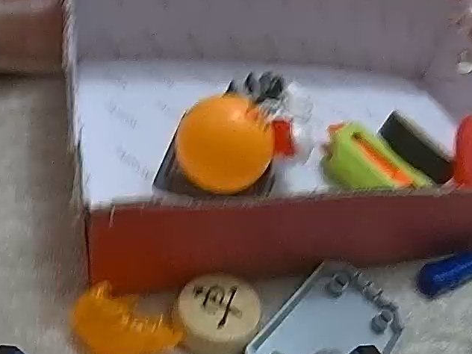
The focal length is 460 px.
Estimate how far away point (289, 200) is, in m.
0.143
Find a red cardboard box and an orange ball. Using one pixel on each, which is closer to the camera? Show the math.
Red cardboard box: at (176, 10), depth ≈ 24.9 cm
Orange ball: at (222, 137), depth ≈ 16.9 cm
Comparison: 16.9 < 24.9
Closer to the camera: orange ball
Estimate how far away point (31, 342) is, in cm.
14.6
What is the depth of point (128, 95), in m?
0.243
